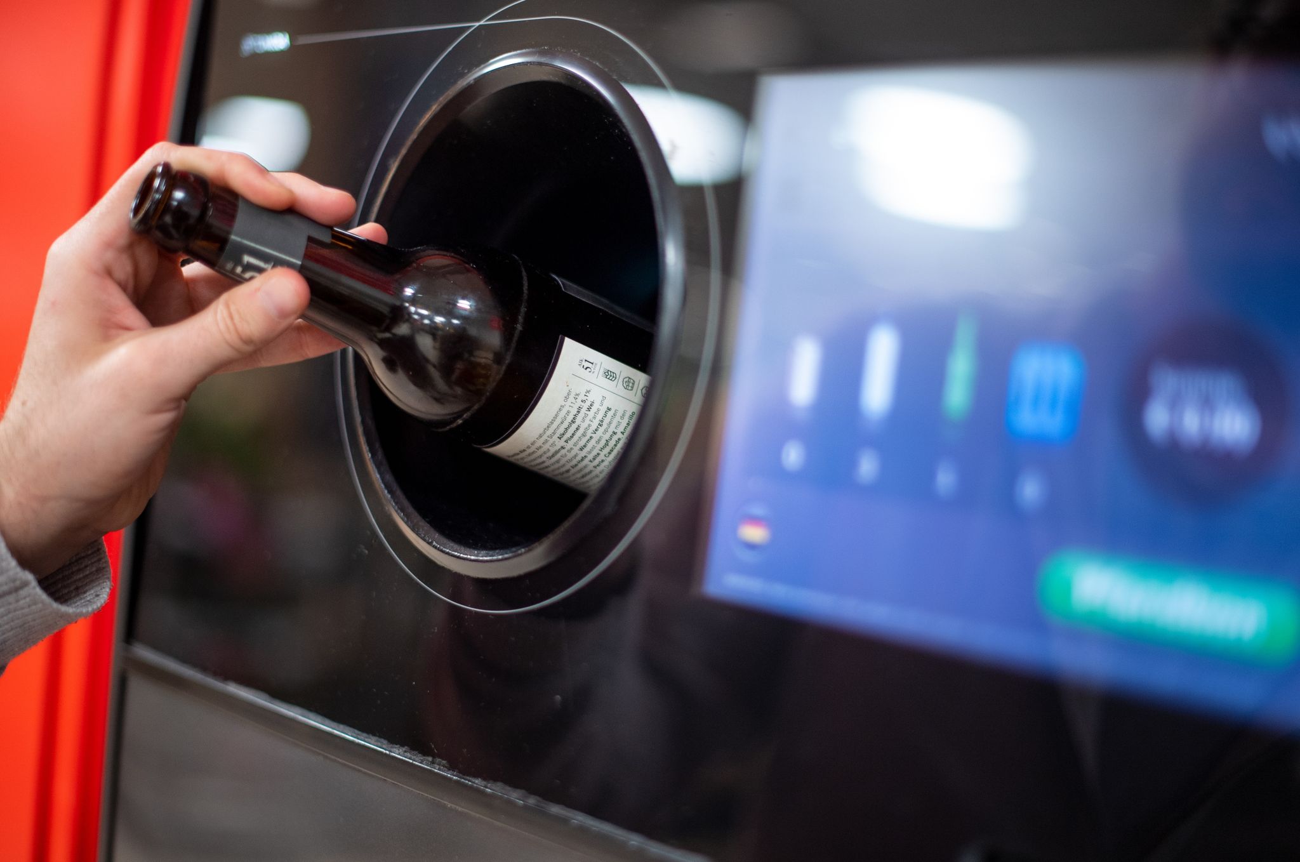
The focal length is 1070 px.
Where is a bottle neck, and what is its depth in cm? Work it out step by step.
Position in the image: (306, 252)
Edge pixels: (204, 219), (397, 307)
Size in pixels = sqrt((397 - 204)^2 + (307 - 219)^2) = 212 px
Actual size: about 6.8 cm
Distance from the camera = focal length * actual size / size in pixels = 1070 * 6.8 / 212 = 34.3 cm
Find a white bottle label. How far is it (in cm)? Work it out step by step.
Position in the image: (579, 417)
Edge pixels: (537, 471), (621, 363)
Size in pixels = sqrt((621 - 537)^2 + (471 - 363)^2) = 137 px
Actual size: about 4.4 cm
Distance from the camera = focal length * actual size / size in pixels = 1070 * 4.4 / 137 = 34.4 cm
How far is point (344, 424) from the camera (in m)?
0.384
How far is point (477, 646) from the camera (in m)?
0.336
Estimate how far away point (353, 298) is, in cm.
35.3
